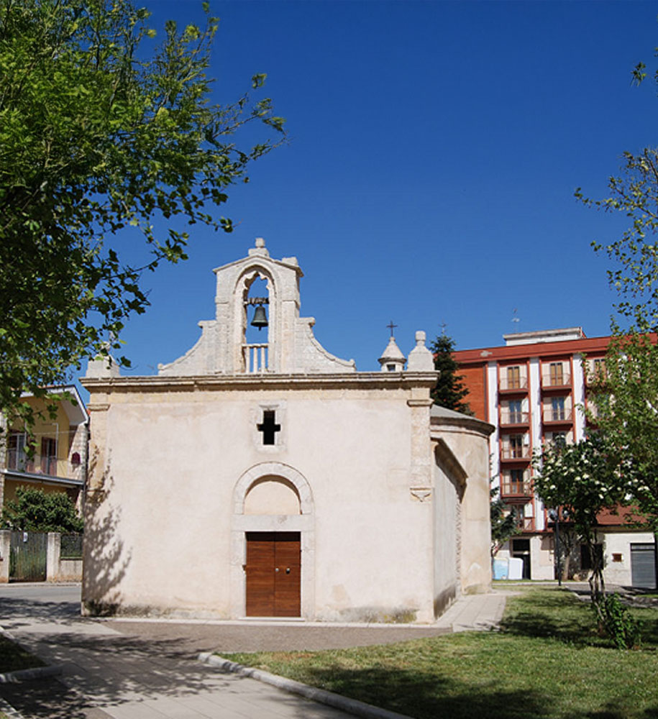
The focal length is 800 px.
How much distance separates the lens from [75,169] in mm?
9828

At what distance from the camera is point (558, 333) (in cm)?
6681

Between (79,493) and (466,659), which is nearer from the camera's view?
(466,659)

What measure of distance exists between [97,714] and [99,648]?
5.28m

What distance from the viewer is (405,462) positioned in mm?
18500

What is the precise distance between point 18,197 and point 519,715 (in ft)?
27.9

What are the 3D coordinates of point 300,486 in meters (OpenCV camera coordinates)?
(-0.66, 2.98, 18.80)

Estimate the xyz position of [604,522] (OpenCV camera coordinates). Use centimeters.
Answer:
(1797, 1063, 5231)

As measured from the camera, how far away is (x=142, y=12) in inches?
426

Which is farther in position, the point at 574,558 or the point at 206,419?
the point at 574,558

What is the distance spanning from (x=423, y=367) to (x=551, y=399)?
4350 centimetres

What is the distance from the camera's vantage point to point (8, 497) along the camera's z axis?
38.0m

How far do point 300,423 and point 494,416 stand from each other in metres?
44.2

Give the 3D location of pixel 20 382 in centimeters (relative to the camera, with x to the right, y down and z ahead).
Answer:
(-411, 30, 1067)

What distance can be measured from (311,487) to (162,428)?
3994mm

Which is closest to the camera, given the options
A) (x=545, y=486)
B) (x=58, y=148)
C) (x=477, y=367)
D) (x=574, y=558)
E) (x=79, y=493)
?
(x=58, y=148)

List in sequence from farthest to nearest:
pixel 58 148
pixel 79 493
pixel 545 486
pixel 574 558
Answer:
pixel 574 558 → pixel 79 493 → pixel 545 486 → pixel 58 148

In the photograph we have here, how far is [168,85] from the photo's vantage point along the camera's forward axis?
35.1 ft

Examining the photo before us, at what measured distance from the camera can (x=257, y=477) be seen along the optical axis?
1894 cm

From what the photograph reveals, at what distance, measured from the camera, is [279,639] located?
50.4 feet

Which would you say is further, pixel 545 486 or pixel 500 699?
pixel 545 486

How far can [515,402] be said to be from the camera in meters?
60.9

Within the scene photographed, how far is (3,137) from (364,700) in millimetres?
7723
